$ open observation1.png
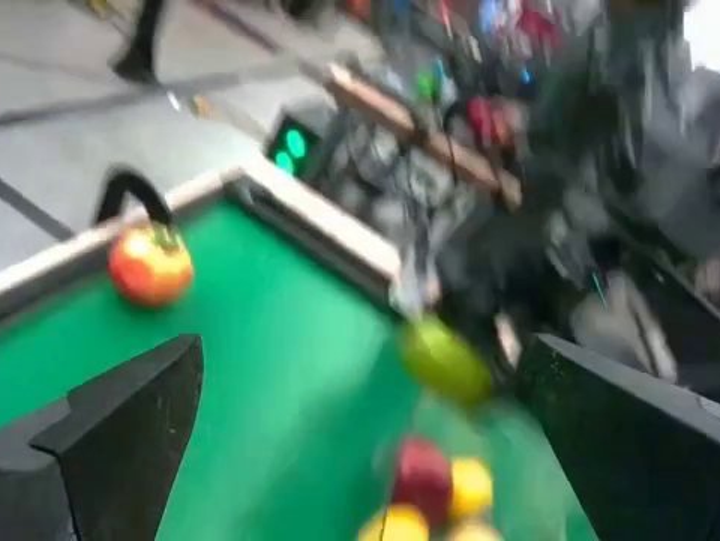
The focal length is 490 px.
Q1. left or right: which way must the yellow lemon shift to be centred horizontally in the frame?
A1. left

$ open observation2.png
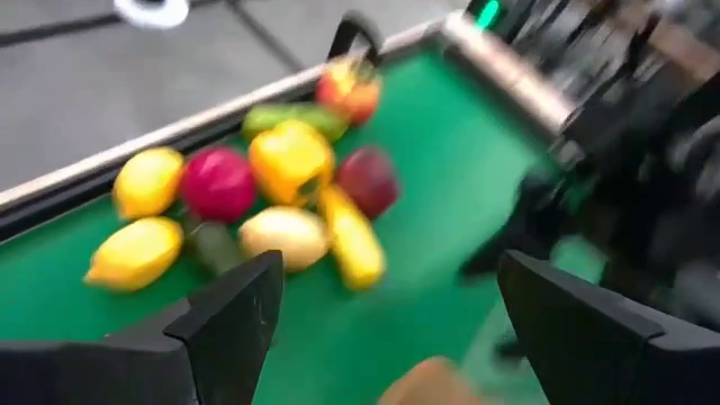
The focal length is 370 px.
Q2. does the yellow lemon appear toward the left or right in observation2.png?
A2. left

